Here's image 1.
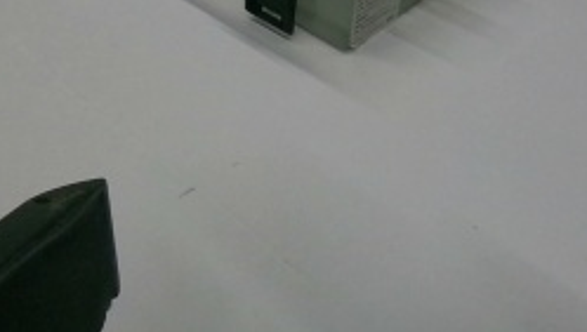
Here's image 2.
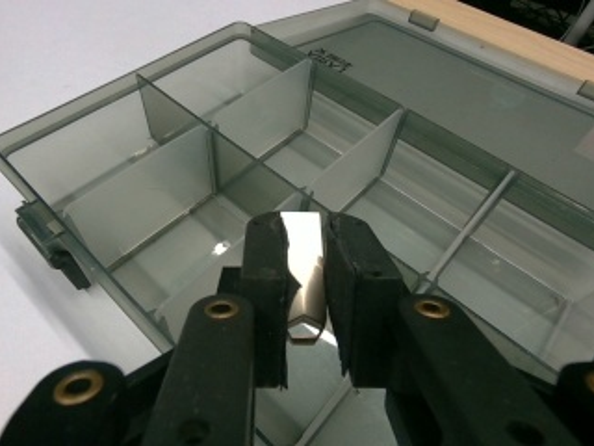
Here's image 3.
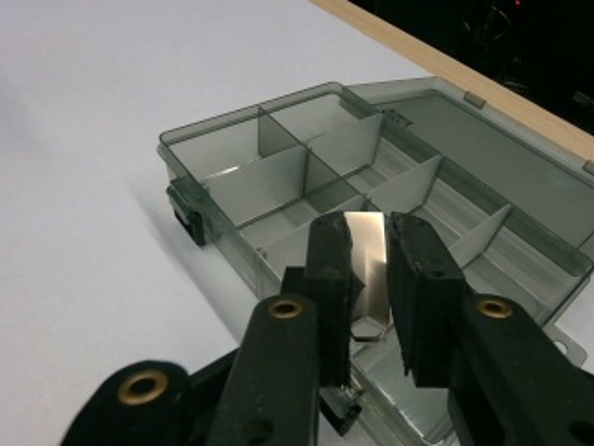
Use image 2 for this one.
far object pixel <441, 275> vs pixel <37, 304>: pixel <441, 275>
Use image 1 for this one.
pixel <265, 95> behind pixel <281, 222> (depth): 1.6 inches
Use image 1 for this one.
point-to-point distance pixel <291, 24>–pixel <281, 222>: 3.8 inches
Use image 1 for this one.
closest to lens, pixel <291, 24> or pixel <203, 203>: pixel <203, 203>
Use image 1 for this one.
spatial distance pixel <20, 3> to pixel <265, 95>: 5.2 inches
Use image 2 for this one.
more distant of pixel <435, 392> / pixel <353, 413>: pixel <353, 413>
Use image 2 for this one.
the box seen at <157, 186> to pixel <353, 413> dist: 4.2 inches
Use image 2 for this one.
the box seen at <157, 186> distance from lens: 5.9 inches
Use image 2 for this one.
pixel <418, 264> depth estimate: 6.8 inches
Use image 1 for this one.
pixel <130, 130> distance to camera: 7.5 inches
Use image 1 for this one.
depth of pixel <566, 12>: 9.6 inches
